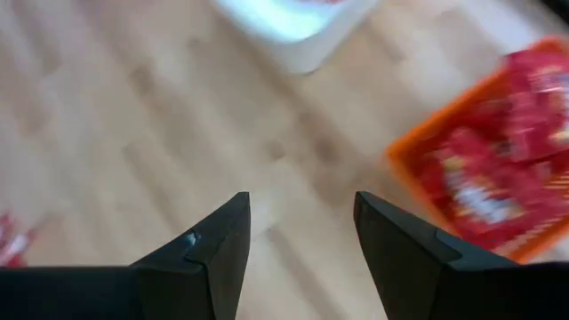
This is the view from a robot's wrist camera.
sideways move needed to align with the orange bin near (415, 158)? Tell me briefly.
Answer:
Around 0.087 meters to the right.
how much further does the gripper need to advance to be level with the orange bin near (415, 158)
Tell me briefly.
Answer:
About 0.103 meters, forward only.
